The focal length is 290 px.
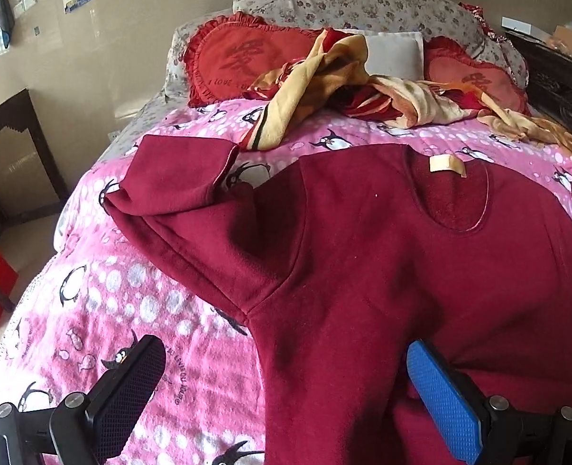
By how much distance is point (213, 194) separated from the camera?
24.3 centimetres

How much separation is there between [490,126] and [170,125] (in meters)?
0.613

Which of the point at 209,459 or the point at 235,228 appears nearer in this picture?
the point at 209,459

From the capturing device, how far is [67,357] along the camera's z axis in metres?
0.183

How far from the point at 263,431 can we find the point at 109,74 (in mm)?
1508

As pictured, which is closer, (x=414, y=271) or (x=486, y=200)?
(x=414, y=271)

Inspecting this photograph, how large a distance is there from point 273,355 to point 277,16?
944 mm

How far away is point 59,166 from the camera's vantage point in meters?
1.325

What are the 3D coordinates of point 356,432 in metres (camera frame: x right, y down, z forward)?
(0.042, 0.115, 0.137)

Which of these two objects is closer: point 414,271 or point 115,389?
point 115,389

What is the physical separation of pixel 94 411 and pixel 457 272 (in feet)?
0.906

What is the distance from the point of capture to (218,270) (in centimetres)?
23.7

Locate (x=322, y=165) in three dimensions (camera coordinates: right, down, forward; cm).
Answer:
(3.8, -7.0, 29.8)

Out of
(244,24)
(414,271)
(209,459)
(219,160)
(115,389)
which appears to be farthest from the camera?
(244,24)

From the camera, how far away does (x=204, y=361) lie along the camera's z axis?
0.201m

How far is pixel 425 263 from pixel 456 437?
202mm

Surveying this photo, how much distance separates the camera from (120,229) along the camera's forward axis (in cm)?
28.1

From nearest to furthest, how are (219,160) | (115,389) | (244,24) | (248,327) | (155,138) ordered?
(115,389) < (248,327) < (219,160) < (155,138) < (244,24)

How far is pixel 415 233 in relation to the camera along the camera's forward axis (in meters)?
0.265

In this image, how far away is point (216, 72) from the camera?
698 mm

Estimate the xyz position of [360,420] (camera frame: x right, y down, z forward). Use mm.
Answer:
(45, 110, 142)

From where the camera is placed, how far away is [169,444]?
153 millimetres

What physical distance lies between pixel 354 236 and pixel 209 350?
0.529 feet
